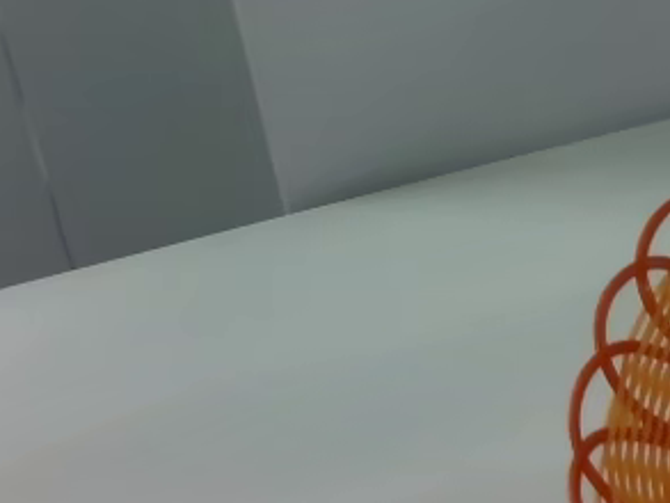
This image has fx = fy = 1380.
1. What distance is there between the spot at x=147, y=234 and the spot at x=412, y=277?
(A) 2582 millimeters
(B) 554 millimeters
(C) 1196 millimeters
(B) 554 millimeters
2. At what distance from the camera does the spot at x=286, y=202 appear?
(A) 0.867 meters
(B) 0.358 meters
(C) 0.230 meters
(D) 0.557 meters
(A) 0.867 meters
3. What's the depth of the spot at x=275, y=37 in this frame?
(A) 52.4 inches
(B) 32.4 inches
(B) 32.4 inches
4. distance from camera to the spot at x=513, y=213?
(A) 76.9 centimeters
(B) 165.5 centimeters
(A) 76.9 centimeters
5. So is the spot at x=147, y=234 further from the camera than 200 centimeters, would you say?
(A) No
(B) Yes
(A) No
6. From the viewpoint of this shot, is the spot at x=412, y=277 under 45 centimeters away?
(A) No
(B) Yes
(A) No
